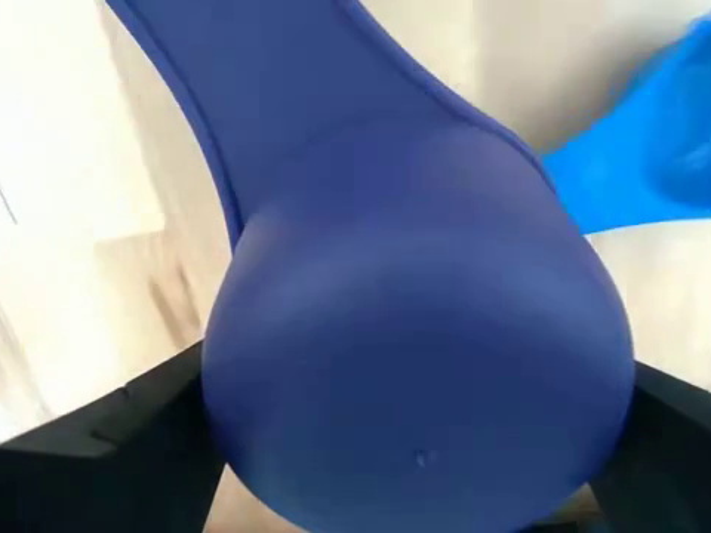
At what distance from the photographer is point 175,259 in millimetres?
221

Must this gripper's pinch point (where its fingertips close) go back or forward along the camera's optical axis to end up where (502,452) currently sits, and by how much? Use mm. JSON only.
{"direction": "back", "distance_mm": 39}

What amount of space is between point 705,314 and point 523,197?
0.725 feet

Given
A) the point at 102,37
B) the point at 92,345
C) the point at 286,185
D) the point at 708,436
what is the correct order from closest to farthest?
1. the point at 708,436
2. the point at 286,185
3. the point at 102,37
4. the point at 92,345

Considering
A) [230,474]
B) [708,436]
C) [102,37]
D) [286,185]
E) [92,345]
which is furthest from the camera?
[230,474]

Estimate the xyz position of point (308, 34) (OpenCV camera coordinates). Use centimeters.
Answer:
(-0.8, -3.9, 8.0)

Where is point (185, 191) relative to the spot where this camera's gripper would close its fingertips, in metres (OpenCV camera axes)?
(-0.084, -0.051, 0.100)

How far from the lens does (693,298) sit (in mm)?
232

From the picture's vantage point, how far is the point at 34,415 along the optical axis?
0.255 metres

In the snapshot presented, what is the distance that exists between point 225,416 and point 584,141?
0.514ft

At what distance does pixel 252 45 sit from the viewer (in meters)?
0.081

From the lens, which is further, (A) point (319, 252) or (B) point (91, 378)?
(B) point (91, 378)

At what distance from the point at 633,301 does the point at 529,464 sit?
0.637 feet

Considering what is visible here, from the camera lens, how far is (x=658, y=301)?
23.2 cm

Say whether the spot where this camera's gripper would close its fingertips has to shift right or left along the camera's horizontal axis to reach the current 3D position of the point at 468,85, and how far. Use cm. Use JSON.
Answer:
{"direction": "right", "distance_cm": 3.6}

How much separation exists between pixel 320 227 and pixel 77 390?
24.0 cm

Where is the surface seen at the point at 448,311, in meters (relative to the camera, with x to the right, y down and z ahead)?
(0.012, 0.006, 0.063)

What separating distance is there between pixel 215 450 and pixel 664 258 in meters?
0.222

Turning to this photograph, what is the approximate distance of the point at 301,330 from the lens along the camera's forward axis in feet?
0.214

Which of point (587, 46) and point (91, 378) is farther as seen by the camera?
point (91, 378)

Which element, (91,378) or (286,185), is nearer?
(286,185)

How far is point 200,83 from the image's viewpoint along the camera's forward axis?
8.3 cm

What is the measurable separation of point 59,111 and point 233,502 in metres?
0.226

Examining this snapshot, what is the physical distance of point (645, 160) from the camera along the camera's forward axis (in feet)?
0.570

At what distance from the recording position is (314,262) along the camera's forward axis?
0.214ft

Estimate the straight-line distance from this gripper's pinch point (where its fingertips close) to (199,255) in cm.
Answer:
14.0

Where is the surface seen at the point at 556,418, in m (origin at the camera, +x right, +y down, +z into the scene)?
(0.029, 0.022, 0.068)
